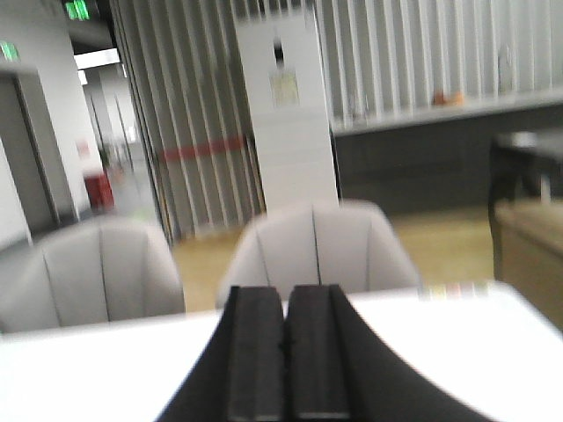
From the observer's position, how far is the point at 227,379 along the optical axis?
81 mm

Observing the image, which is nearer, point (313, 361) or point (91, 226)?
point (313, 361)

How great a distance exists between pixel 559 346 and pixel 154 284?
931 millimetres

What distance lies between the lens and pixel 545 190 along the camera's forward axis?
1.690 m

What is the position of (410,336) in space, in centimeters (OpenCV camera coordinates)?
(23.2, 23.9, 76.8)

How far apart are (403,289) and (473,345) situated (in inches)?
9.66

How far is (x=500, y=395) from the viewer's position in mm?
606

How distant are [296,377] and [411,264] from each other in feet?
3.051

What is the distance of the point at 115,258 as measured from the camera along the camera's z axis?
49.78 inches

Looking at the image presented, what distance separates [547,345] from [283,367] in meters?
0.767

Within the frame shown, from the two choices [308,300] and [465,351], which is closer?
[308,300]

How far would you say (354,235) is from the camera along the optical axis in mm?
1070

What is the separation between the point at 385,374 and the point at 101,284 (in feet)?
4.349

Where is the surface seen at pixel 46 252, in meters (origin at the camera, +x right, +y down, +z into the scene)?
(-0.660, 0.147, 1.241)

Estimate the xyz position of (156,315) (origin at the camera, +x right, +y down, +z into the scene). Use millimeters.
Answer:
(-339, 317, 1205)

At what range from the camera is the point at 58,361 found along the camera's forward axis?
85.4cm

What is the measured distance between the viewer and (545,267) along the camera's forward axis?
1310 mm

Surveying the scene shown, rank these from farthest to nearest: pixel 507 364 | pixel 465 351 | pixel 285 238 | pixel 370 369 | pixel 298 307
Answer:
pixel 285 238
pixel 465 351
pixel 507 364
pixel 298 307
pixel 370 369

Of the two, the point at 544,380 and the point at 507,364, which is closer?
the point at 544,380

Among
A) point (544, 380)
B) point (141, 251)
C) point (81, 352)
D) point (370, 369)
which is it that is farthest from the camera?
point (141, 251)

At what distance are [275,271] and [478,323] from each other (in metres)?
0.487

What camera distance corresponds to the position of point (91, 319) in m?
1.262

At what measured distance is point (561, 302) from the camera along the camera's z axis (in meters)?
1.236
